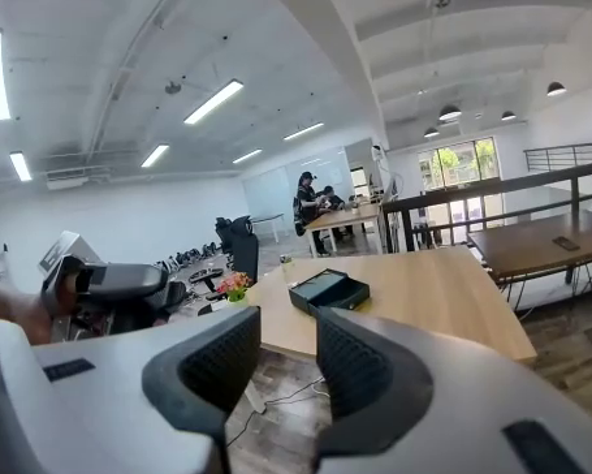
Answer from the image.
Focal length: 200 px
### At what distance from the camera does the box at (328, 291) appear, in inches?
about 32.7 inches

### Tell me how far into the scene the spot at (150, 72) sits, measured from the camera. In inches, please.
about 78.1 inches

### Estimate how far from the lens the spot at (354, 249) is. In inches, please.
about 144.0 inches

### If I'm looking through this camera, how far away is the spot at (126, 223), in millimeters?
about 4297 millimeters

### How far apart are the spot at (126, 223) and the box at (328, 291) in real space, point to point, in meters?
about 5.865 meters

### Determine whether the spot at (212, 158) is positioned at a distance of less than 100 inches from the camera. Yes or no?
no

